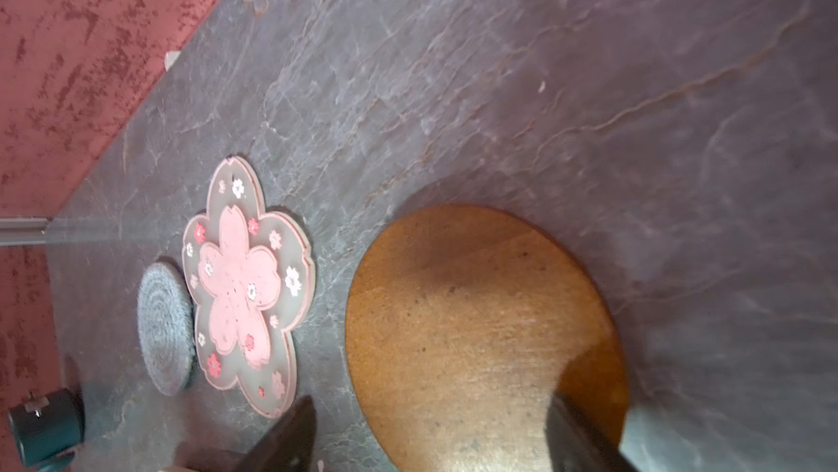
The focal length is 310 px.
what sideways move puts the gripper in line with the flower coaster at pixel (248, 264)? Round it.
12 centimeters left.

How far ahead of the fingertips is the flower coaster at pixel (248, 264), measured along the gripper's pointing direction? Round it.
11 centimeters.

